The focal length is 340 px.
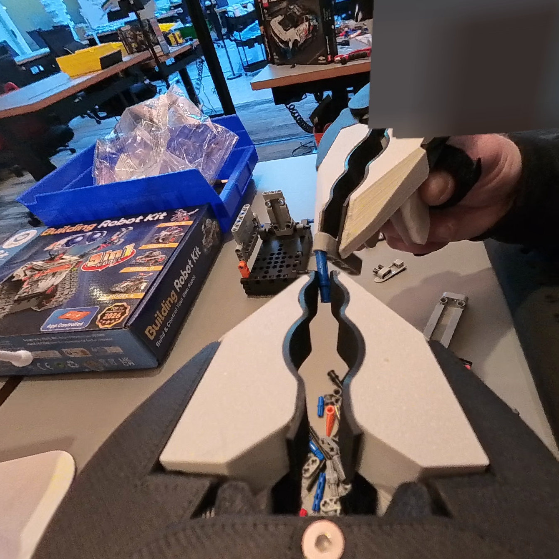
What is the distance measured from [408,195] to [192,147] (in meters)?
0.497

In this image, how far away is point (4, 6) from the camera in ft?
19.587

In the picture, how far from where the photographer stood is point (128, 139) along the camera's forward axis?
0.577m

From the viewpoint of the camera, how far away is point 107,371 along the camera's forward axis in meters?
0.369

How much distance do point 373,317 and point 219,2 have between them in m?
6.474

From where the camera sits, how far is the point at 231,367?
0.284 ft

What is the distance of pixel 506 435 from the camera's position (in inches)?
2.36

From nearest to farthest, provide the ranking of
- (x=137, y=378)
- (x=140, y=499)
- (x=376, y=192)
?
(x=140, y=499)
(x=376, y=192)
(x=137, y=378)

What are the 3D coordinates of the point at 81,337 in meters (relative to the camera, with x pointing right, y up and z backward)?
(-0.179, -0.057, -0.338)

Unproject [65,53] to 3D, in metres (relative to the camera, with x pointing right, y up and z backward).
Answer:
(-1.710, 1.833, -3.264)

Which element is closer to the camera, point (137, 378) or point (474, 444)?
point (474, 444)

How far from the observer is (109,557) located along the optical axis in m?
0.051

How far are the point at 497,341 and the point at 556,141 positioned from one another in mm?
160

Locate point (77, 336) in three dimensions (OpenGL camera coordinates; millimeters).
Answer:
(-182, -56, -337)

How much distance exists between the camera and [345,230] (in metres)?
0.152

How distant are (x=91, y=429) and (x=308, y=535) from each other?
0.333 metres

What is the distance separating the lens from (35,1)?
6002mm

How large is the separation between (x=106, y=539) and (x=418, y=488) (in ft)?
0.169

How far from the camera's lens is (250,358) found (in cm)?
8.9

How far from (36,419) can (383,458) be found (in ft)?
1.287

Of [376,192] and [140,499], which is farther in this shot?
[376,192]

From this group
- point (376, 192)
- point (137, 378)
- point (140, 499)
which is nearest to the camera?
point (140, 499)
